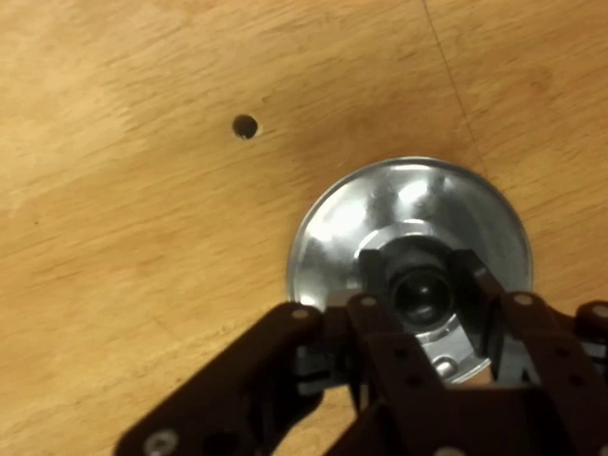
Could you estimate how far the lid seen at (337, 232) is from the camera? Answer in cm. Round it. 17 centimetres
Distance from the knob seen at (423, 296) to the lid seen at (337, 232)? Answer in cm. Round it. 4 centimetres
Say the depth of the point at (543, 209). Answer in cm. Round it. 17 centimetres
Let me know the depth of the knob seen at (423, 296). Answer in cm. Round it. 16 centimetres
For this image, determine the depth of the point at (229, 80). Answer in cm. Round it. 17 centimetres
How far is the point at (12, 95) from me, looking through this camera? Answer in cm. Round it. 18 centimetres
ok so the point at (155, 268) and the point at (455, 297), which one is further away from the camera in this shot The point at (155, 268)
